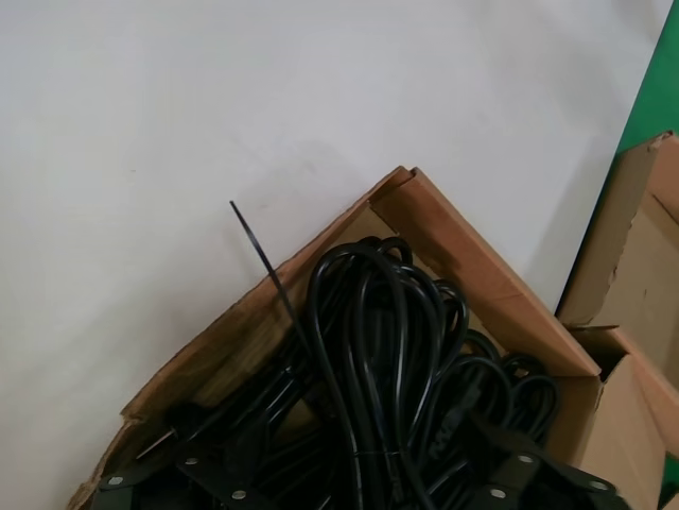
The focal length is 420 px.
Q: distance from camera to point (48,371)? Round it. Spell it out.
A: Seven inches.
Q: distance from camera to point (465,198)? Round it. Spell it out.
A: Thirteen inches.
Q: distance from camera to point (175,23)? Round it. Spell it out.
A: Ten inches.
